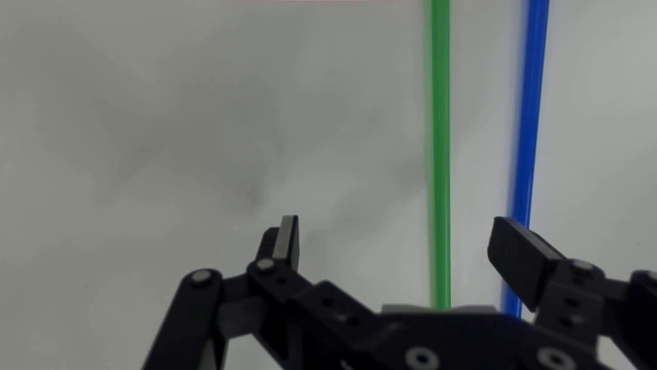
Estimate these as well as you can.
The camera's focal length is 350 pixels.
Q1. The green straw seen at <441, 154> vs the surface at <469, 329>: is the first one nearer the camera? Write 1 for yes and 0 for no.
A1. 0

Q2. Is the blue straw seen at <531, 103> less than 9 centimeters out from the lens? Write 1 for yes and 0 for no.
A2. 0

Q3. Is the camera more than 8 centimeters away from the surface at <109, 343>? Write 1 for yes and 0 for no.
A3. 1

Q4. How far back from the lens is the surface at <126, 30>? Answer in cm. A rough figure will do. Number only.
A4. 15

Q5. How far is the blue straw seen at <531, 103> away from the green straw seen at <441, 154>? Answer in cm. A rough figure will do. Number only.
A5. 5

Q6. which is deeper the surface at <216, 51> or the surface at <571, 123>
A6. surface at <571, 123>

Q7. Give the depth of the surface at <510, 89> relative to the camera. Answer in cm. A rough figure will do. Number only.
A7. 17

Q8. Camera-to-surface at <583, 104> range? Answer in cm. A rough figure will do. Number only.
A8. 18

